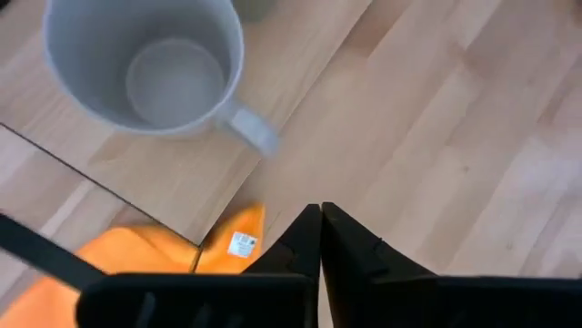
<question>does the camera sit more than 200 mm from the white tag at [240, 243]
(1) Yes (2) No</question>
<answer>(1)</answer>
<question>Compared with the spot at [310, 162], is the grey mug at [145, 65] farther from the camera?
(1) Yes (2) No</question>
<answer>(2)</answer>
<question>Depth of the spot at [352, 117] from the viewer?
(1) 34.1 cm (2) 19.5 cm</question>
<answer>(1)</answer>
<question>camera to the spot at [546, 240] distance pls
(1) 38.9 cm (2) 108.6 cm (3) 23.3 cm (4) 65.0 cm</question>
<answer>(1)</answer>
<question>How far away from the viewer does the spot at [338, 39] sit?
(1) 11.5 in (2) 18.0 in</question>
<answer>(1)</answer>
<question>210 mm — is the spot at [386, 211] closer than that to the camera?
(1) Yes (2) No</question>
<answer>(2)</answer>
